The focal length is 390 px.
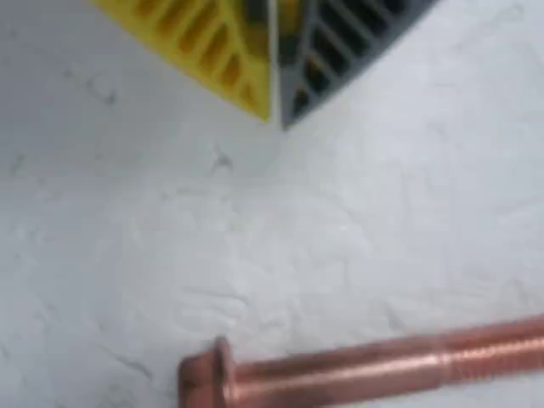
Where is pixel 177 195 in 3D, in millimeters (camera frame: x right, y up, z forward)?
(-31, 1, 139)

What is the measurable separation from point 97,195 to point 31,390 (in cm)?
6.9

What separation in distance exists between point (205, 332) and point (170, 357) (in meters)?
0.01

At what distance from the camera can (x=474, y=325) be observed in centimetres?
12.9

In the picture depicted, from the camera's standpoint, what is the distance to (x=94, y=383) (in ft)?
0.43

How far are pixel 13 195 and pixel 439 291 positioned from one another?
6.15 inches

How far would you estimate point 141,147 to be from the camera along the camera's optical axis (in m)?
0.14

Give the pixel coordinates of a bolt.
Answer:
(365, 370)

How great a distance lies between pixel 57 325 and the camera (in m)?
0.13

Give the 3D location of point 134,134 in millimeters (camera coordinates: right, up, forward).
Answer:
(-47, 24, 143)

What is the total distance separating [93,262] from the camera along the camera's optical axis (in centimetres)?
13.7

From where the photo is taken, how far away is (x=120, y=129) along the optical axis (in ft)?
0.47

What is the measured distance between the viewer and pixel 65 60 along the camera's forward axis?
148mm

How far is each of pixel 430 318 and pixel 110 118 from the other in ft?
0.44

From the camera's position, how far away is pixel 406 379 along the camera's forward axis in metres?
0.12
